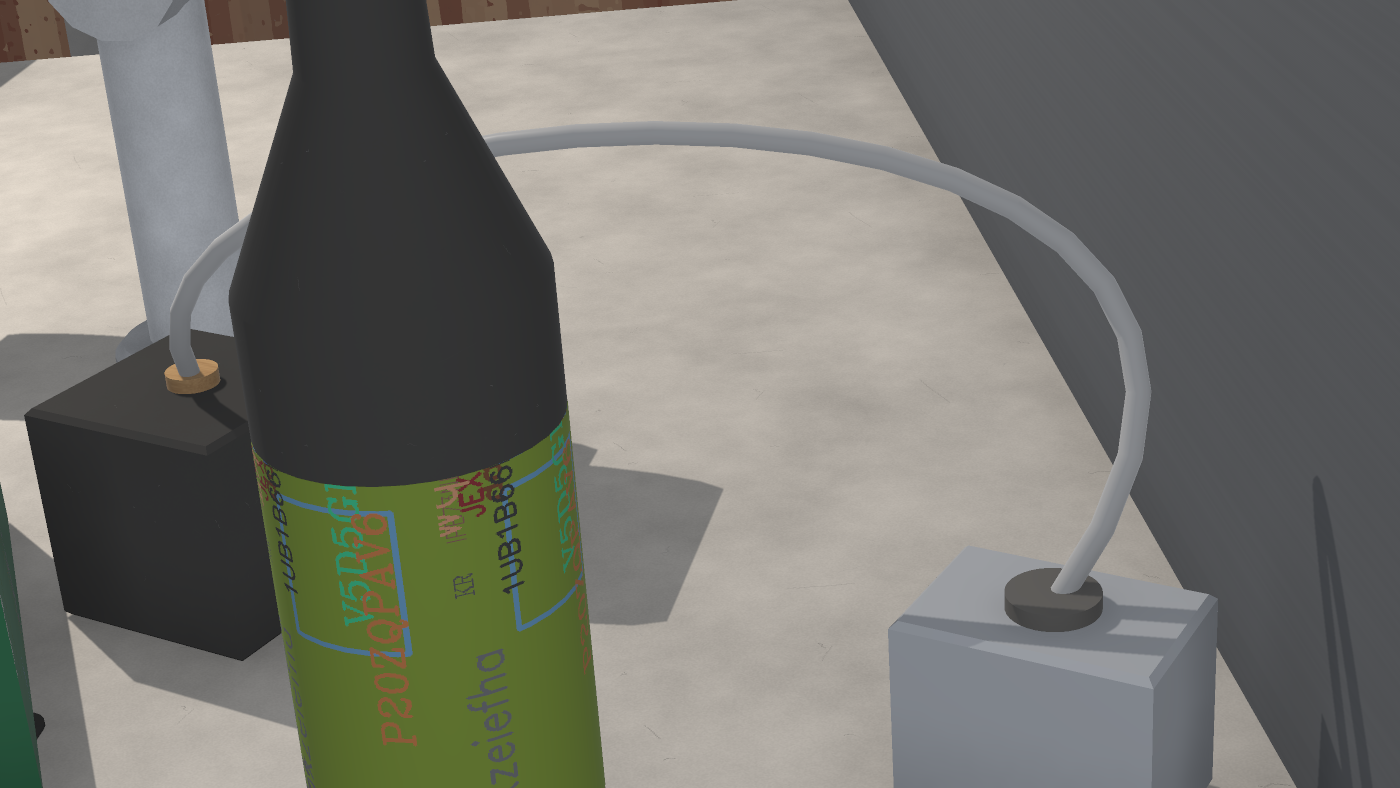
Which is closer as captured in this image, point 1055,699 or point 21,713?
point 1055,699

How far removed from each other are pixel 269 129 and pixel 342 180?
2.668 ft

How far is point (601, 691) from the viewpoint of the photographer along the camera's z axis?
71.1 cm

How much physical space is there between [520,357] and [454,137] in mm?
52

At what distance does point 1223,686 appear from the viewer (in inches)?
27.16

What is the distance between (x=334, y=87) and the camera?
1.629 ft

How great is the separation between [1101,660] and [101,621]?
35.6 cm

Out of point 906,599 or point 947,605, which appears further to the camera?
point 906,599

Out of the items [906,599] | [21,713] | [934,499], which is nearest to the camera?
[21,713]

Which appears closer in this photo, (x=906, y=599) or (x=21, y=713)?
(x=21, y=713)

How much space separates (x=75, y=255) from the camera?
1.11m

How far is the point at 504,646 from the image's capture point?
1.756 ft

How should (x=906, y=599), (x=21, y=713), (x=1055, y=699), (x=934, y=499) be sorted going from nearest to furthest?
1. (x=1055, y=699)
2. (x=21, y=713)
3. (x=906, y=599)
4. (x=934, y=499)

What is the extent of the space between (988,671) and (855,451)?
258 mm

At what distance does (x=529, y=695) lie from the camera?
1.787 ft

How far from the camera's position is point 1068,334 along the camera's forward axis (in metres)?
0.89

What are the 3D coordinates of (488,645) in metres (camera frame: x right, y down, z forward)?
(-0.050, 0.059, 0.533)

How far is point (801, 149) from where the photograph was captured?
629 mm

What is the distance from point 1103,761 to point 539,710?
0.505 ft

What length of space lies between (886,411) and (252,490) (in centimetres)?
26.8

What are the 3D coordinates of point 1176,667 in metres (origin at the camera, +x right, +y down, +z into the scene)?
(0.125, 0.072, 0.594)

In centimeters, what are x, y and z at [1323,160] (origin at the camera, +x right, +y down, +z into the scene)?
(15.6, -5.8, 56.7)

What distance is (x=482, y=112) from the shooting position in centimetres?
128.9
